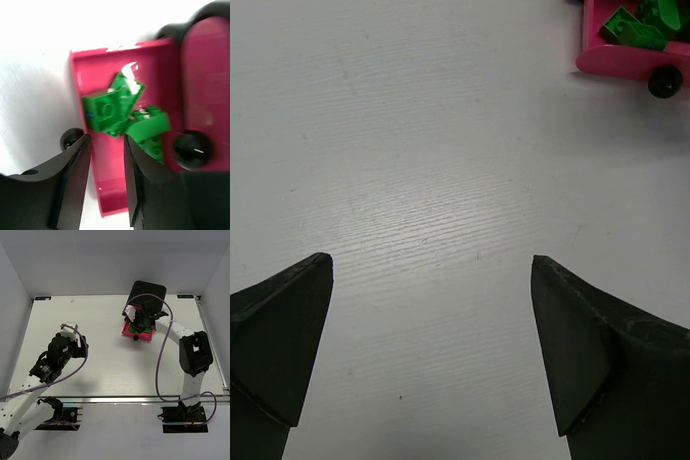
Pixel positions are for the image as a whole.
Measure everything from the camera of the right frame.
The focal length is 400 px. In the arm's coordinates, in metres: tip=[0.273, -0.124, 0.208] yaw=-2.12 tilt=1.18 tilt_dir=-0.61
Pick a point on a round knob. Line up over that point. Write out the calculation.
Round knob: at (664, 80)
Going straight down, the gripper lands at: (407, 305)
Gap right in the picture ≈ 0.239 m
Gap up in the picture ≈ 0.212 m
Picture right, in the arm's axes = (cos(yaw), sin(yaw)) = (cos(-2.12), sin(-2.12)) = (-0.522, -0.853)
Picture up, in the arm's axes = (-sin(yaw), cos(yaw)) = (0.853, -0.522)
Move = gap right × picture right + gap up × picture up = 0.239 × (-0.522, -0.853) + 0.212 × (0.853, -0.522) = (0.056, -0.315) m
Goal = tip + move = (0.273, -0.124) + (0.056, -0.315) = (0.329, -0.439) m
Distance to move = √(0.056² + (-0.315)²) = 0.320 m
Lined up before the move (within 0.02 m)? 0.320 ≥ 0.02, so no
